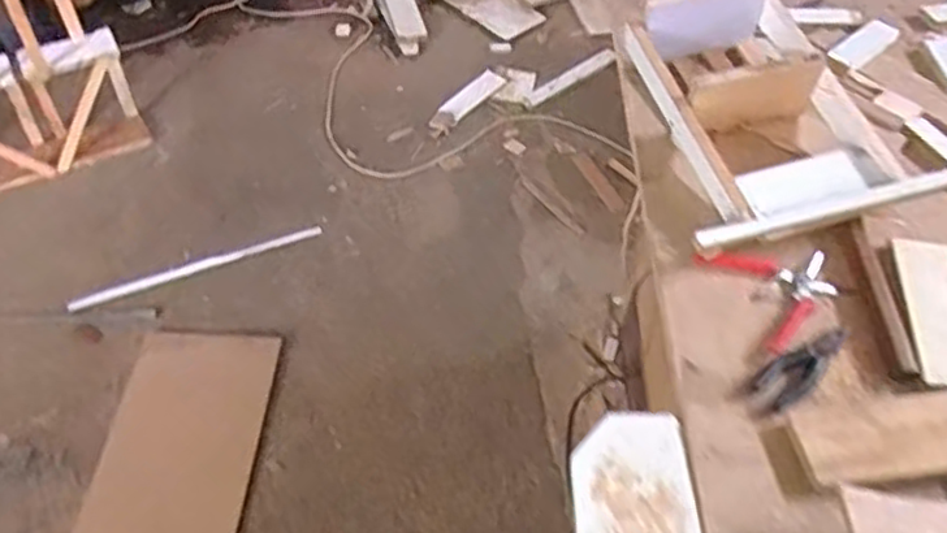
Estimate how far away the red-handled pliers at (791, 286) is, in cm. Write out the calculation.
Edges: (697, 254), (777, 353)
Actual size across the view ~ 15.0 cm
Size in pixels = sqrt((777 - 697)**2 + (353 - 254)**2) = 127 px
Focal length ~ 810 px
Distance = focal length * actual size / size in pixels = 810 * 15.0 / 127 = 95.7 cm
